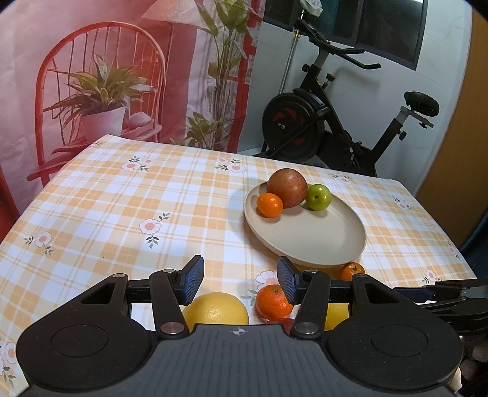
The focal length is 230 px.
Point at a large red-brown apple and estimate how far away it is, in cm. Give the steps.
Position in the image: (287, 183)
Endpoints: (274, 172), (302, 201)
Span in pixels = sqrt((302 - 274)**2 + (201 - 172)**2) = 40 px
Actual span ~ 6.4 cm
Distance = focal length * actual span / span in pixels = 230 * 6.4 / 40 = 36.8 cm
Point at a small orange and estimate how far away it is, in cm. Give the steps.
Position in the image: (270, 204)
Endpoints: (260, 195), (279, 214)
Span in pixels = sqrt((279 - 260)**2 + (214 - 195)**2) = 27 px
Actual span ~ 4.1 cm
Distance = focal length * actual span / span in pixels = 230 * 4.1 / 27 = 34.9 cm
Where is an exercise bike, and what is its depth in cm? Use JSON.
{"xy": [295, 117], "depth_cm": 132.9}
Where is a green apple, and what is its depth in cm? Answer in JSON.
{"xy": [319, 196], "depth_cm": 35.9}
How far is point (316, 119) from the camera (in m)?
1.221
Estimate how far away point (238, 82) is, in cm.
90.8
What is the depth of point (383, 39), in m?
1.002
